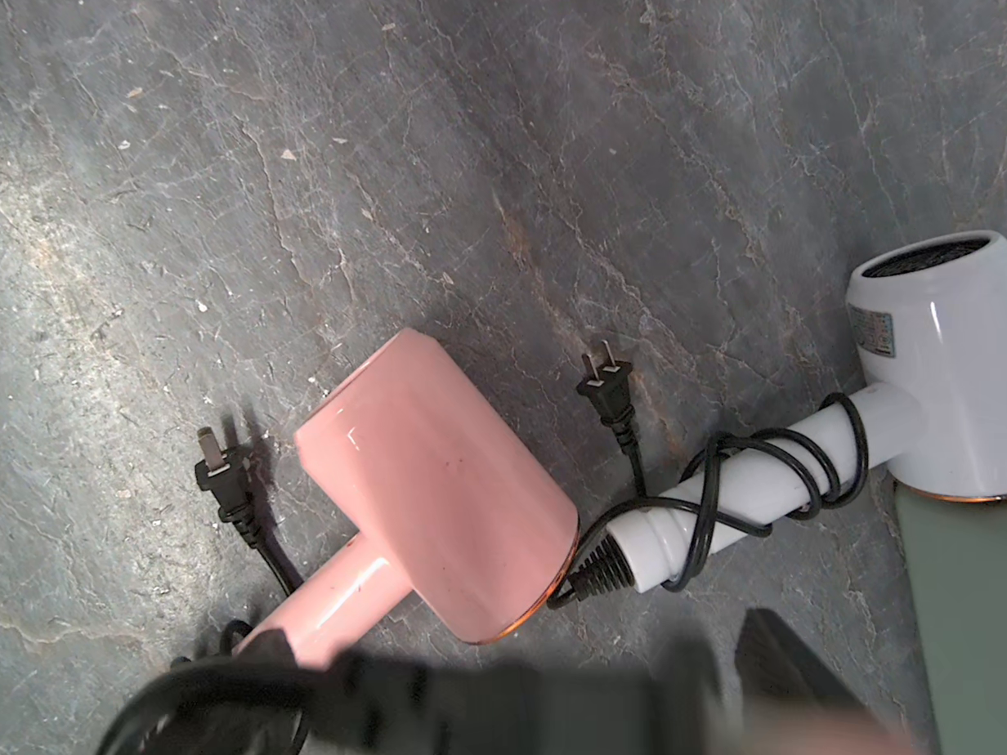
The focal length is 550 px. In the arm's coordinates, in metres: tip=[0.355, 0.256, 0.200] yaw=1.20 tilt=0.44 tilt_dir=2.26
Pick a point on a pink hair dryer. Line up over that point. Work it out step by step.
Pink hair dryer: pixel (466, 519)
Where the gripper would land: (439, 475)
Gap right in the picture ≈ 0.010 m
Gap up in the picture ≈ -0.017 m
Picture right, in the arm's axes = (cos(yaw), sin(yaw)) = (cos(1.20), sin(1.20)) = (0.362, 0.932)
Picture up, in the arm's axes = (-sin(yaw), cos(yaw)) = (-0.932, 0.362)
Move = gap right × picture right + gap up × picture up = 0.010 × (0.362, 0.932) + (-0.017) × (-0.932, 0.362) = (0.019, 0.003) m
Goal = tip + move = (0.355, 0.256) + (0.019, 0.003) = (0.374, 0.259) m
Distance to move = √(0.019² + 0.003²) = 0.019 m
Lined up before the move (within 0.02 m)? 0.019 < 0.02, so yes
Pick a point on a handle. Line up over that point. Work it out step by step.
Handle: pixel (357, 587)
Where the gripper would land: (439, 475)
Gap right in the picture ≈ -0.032 m
Gap up in the picture ≈ -0.052 m
Picture right, in the arm's axes = (cos(yaw), sin(yaw)) = (cos(1.20), sin(1.20)) = (0.362, 0.932)
Picture up, in the arm's axes = (-sin(yaw), cos(yaw)) = (-0.932, 0.362)
Move = gap right × picture right + gap up × picture up = -0.032 × (0.362, 0.932) + (-0.052) × (-0.932, 0.362) = (0.037, -0.049) m
Goal = tip + move = (0.355, 0.256) + (0.037, -0.049) = (0.392, 0.207) m
Distance to move = √(0.037² + (-0.049)²) = 0.061 m
Lined up before the move (within 0.02 m)? 0.061 ≥ 0.02, so no
